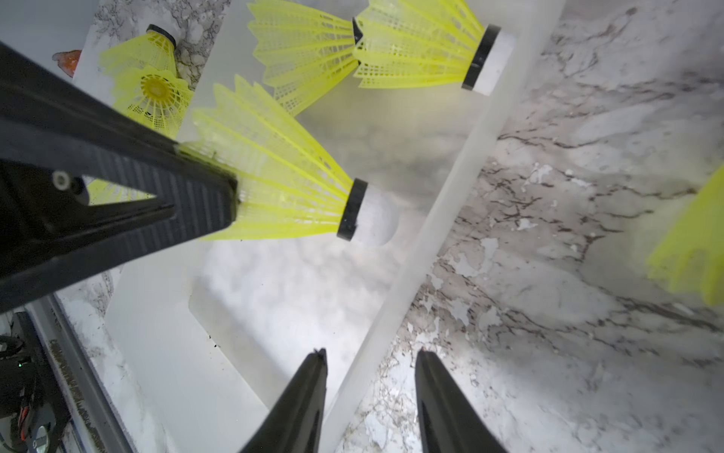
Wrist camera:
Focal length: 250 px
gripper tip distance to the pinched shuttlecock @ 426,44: 134 mm
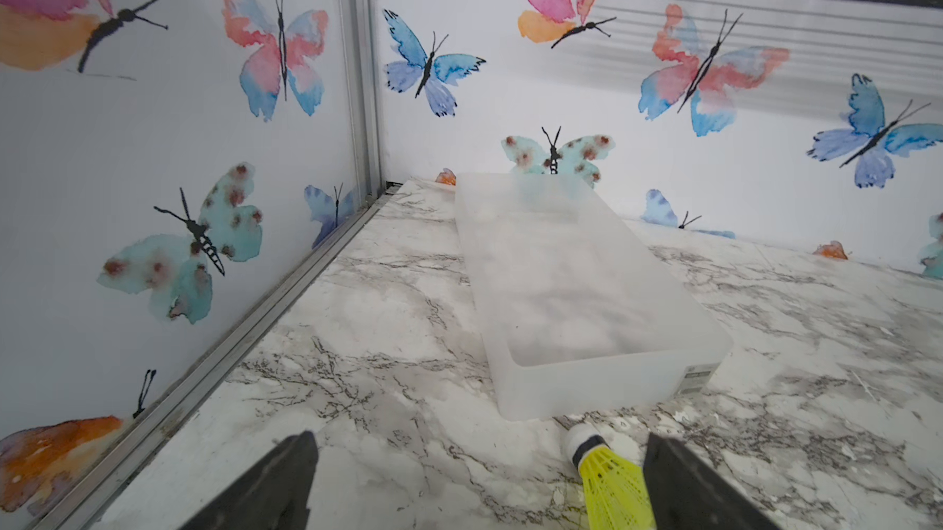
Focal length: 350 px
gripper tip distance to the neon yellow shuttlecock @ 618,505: 139 mm
